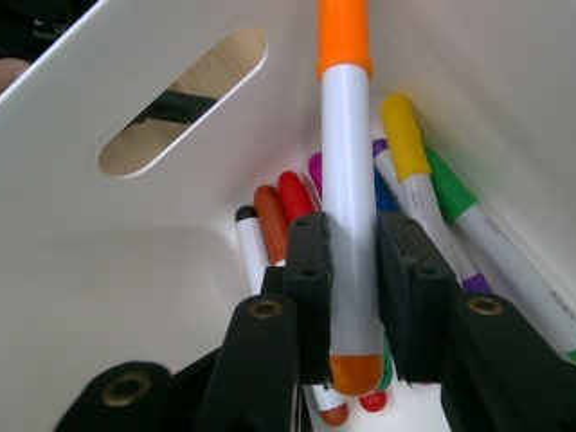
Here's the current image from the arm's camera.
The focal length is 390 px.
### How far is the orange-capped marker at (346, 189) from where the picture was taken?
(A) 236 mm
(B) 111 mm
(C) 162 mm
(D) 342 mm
B

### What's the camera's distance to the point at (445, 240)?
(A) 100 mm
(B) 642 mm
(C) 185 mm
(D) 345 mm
C

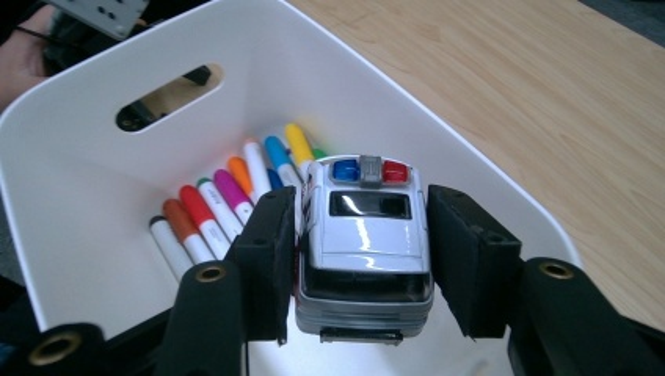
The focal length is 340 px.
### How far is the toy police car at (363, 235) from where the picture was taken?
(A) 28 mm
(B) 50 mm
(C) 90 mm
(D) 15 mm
C

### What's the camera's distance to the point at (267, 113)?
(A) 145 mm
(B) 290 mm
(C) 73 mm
B

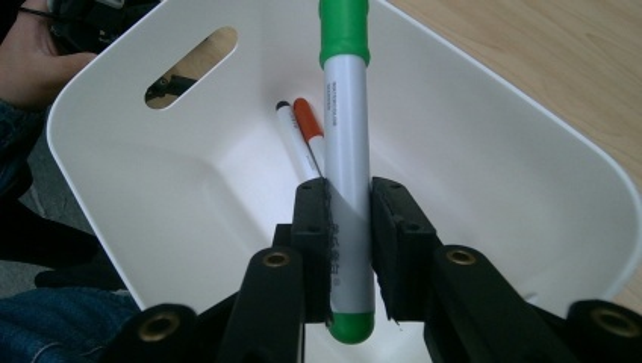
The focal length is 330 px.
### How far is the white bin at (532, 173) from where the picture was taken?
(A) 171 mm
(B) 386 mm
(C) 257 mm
A

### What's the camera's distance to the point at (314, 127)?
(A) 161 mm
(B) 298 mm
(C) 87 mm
B

